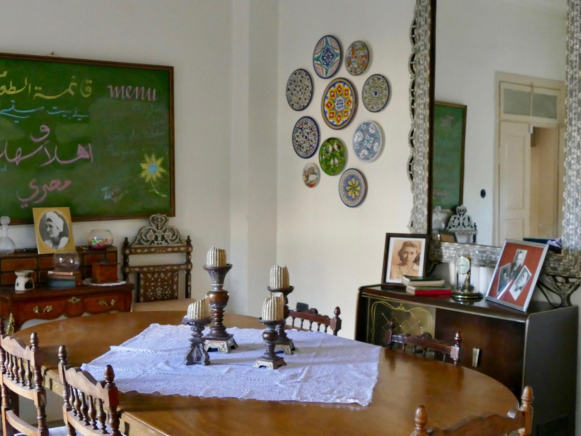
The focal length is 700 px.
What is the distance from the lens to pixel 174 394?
2.25m

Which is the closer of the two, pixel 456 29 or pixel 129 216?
pixel 456 29

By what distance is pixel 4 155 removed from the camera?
14.2 ft

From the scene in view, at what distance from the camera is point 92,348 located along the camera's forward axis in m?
2.86

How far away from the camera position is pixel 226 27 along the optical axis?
5.15 m

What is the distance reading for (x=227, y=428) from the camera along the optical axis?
77.5 inches

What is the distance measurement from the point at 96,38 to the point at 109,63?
0.19 m

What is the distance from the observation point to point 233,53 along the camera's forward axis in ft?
16.9

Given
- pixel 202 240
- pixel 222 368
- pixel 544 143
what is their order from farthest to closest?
pixel 202 240 → pixel 544 143 → pixel 222 368

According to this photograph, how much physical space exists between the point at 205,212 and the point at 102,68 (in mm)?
1242

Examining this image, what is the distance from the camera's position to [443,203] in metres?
3.88

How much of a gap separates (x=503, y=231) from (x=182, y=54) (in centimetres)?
266

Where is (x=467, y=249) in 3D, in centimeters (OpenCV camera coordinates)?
(95, 17, 373)

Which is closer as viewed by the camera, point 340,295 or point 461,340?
point 461,340

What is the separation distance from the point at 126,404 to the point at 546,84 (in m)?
2.42

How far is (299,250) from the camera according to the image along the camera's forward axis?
4.99 metres

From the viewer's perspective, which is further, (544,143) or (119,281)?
(119,281)

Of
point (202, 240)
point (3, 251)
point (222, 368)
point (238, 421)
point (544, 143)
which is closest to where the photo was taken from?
point (238, 421)

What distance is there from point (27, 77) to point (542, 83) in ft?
10.1

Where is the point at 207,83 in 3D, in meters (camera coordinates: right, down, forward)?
(-0.61, -0.99, 5.09)

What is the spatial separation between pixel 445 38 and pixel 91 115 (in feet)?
7.66

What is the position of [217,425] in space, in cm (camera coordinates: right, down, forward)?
(-21, 59, 199)

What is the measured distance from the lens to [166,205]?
4.94 meters
